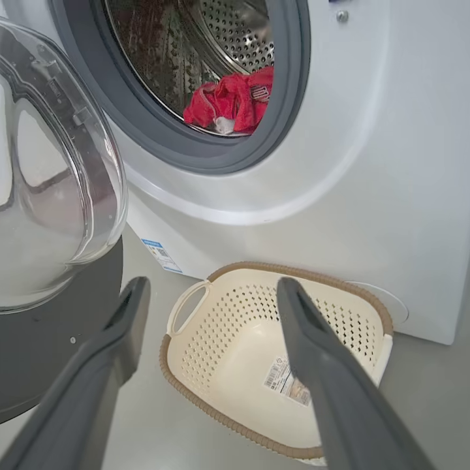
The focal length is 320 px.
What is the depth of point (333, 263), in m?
0.45
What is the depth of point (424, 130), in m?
0.26
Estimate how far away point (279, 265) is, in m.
0.53
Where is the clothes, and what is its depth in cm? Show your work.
Position in the image: (235, 97)
Opposite edges: (227, 134), (229, 75)
Span in the image = sqrt((229 - 227)**2 + (134 - 75)**2) = 59 px
Physical span ~ 9.1 cm
Depth = focal length * physical span / span in the image = 320 * 9.1 / 59 = 49.4 cm
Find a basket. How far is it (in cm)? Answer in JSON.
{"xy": [203, 404], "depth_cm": 41.4}
